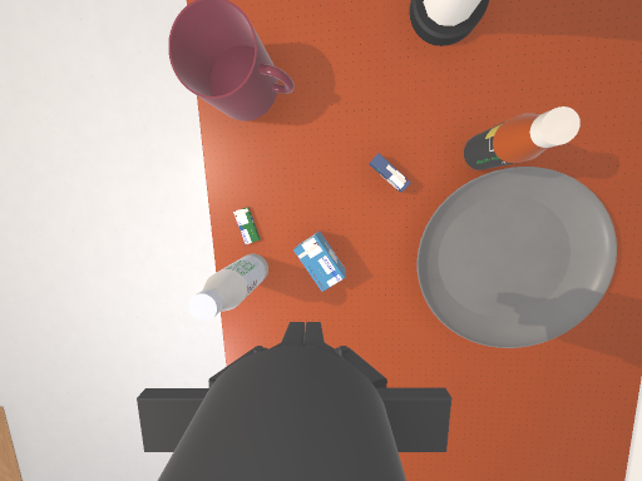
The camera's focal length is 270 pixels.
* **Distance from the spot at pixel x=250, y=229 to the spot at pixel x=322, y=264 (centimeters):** 13
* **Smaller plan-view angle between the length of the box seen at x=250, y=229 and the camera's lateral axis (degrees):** 72
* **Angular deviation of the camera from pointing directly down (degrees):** 11
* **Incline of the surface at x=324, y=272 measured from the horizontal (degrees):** 0
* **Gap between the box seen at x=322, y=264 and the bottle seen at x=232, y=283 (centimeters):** 6
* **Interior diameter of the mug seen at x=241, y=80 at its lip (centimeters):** 9
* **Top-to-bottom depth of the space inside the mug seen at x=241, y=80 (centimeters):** 9
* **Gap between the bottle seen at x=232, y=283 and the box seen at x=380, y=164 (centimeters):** 21
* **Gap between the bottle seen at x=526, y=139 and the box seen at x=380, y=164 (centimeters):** 8
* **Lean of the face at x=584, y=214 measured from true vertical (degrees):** 60
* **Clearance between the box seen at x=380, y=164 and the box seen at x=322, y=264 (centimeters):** 12
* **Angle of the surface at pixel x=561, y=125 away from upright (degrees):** 90
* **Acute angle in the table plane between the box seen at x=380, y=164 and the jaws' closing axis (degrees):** 41
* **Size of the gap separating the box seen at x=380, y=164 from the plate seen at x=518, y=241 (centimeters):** 5
